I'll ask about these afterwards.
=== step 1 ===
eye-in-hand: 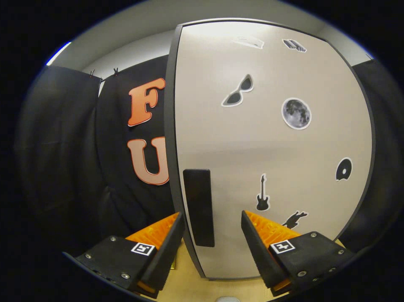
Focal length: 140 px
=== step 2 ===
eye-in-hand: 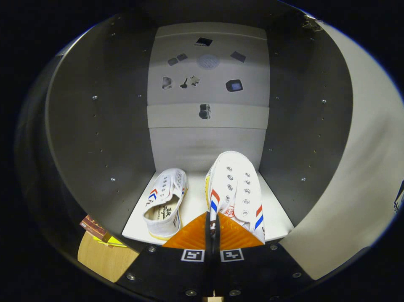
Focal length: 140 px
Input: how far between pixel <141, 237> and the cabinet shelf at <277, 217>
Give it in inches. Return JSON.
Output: {"answer_in": 10.5}
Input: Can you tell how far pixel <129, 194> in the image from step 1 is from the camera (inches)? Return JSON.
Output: {"answer_in": 36.2}
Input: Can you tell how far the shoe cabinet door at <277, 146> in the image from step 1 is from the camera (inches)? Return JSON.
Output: {"answer_in": 5.9}
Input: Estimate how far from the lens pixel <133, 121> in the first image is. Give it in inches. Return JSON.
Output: {"answer_in": 33.2}
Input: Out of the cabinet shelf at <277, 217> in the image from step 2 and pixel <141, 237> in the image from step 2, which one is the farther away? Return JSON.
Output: {"answer": "cabinet shelf at <277, 217> in the image from step 2"}
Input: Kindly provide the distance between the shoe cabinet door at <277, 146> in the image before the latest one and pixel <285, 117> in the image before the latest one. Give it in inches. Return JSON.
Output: {"answer_in": 1.8}
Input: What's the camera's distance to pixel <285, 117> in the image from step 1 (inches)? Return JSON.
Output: {"answer_in": 5.7}
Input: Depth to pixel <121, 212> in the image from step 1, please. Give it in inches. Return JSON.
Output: {"answer_in": 33.9}
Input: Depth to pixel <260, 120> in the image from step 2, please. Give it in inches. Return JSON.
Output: {"answer_in": 13.5}
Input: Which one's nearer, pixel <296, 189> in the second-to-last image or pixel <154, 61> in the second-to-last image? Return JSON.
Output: {"answer": "pixel <296, 189> in the second-to-last image"}
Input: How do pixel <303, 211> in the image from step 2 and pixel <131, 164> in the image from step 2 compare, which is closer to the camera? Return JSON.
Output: {"answer": "pixel <303, 211> in the image from step 2"}
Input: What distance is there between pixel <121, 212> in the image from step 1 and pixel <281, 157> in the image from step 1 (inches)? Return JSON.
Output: {"answer_in": 46.2}
